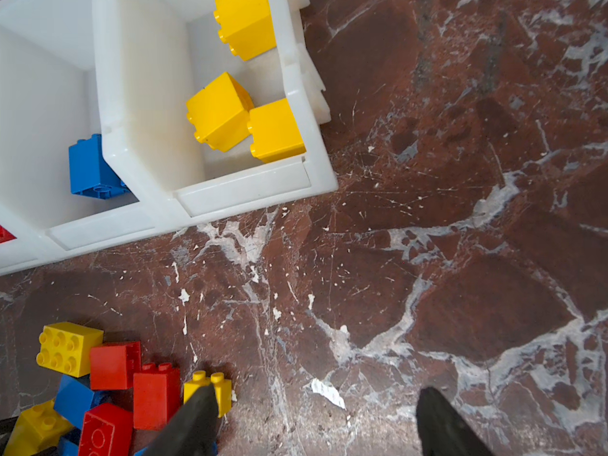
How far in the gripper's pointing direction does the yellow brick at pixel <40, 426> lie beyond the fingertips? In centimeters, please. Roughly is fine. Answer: Roughly 10 centimeters ahead of the tips.
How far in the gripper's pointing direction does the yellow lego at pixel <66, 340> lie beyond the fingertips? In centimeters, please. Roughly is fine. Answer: Roughly 14 centimeters ahead of the tips.
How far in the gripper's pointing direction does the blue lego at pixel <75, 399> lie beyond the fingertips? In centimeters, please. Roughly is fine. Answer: Roughly 12 centimeters ahead of the tips.
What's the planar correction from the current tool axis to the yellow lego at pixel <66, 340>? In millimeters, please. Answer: It's 205 millimeters left and 125 millimeters down.
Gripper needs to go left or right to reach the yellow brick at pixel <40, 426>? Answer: Should be left.
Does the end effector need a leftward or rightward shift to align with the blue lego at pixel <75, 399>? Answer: Should be left.
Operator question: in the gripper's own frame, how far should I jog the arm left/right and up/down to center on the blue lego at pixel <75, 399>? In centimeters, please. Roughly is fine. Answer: Move the gripper 19 centimeters left and 16 centimeters down.
